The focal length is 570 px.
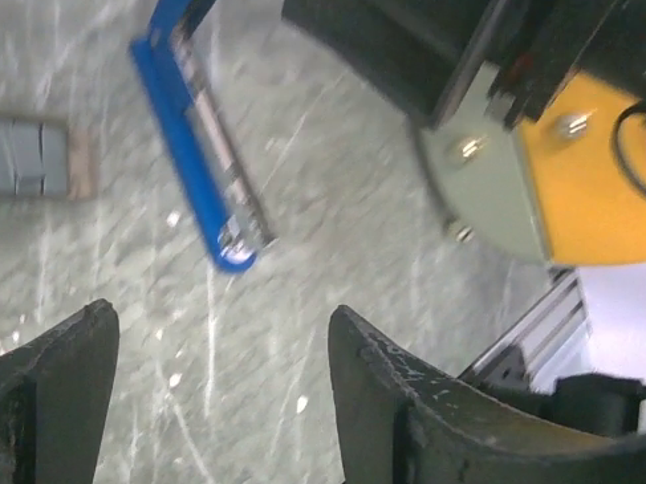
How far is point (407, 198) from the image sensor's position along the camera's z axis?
515mm

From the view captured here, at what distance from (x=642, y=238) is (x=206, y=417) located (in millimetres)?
332

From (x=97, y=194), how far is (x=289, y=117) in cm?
16.4

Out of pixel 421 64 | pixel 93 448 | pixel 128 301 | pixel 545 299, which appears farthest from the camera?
pixel 545 299

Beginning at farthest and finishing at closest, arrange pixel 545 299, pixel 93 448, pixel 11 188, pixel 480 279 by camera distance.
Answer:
pixel 545 299
pixel 480 279
pixel 11 188
pixel 93 448

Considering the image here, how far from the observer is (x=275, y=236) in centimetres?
39.5

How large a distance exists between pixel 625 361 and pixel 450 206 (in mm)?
406

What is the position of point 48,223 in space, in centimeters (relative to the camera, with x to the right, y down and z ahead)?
(-14.1, -1.0, 27.9)

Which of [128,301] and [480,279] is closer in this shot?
[128,301]

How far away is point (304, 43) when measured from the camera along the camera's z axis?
0.435m

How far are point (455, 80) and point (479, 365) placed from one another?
444 mm

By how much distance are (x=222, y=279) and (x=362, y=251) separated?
0.143 metres

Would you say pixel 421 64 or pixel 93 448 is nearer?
pixel 93 448

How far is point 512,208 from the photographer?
18.92 inches

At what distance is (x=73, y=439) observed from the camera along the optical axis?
10.5 cm

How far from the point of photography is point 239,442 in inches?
14.10

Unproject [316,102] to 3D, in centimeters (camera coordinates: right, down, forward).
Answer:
(-0.6, -10.5, 43.8)

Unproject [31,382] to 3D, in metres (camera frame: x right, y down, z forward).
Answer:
(-0.046, 0.022, 0.085)

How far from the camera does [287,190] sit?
408 mm

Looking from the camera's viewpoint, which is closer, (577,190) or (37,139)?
(37,139)

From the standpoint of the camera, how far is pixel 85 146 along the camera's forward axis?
0.293 metres

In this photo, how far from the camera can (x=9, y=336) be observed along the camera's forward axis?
0.851ft

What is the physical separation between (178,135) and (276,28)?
0.133 m
